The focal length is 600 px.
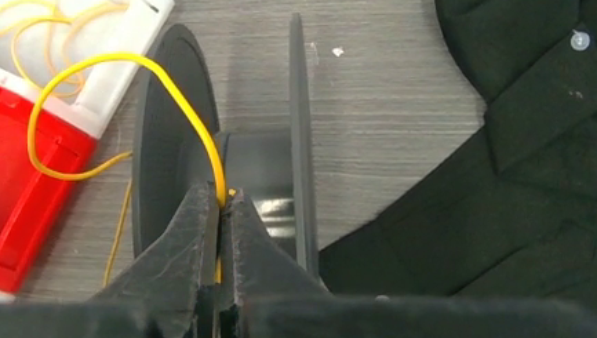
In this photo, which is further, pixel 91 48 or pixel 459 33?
pixel 91 48

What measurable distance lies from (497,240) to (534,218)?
0.028 m

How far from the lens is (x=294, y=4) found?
1.512 ft

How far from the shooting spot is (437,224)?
41.5cm

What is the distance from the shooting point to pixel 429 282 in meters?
0.406

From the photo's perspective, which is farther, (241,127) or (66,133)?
(241,127)

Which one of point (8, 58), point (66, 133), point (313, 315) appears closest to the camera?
point (313, 315)

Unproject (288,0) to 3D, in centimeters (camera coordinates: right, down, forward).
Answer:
(-0.8, -13.2, 46.2)

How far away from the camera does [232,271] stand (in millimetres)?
95

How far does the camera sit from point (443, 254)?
410mm

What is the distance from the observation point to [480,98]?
436 millimetres

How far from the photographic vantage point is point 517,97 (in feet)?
1.330

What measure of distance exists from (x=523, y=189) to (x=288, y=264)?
1.155ft

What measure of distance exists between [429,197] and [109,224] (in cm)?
22.9

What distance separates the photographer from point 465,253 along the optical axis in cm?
41.0

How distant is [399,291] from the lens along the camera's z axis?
40.6cm

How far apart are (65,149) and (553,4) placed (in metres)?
0.342

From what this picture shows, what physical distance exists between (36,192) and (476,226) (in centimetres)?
29.8

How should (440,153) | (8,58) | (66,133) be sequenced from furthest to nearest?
1. (8,58)
2. (440,153)
3. (66,133)

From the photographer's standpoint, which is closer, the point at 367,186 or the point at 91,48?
the point at 367,186

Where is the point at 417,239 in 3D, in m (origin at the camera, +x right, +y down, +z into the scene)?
(0.078, 0.046, 0.413)

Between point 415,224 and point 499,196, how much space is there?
58mm

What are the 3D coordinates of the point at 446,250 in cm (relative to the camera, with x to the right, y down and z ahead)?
(9.6, 5.3, 41.0)
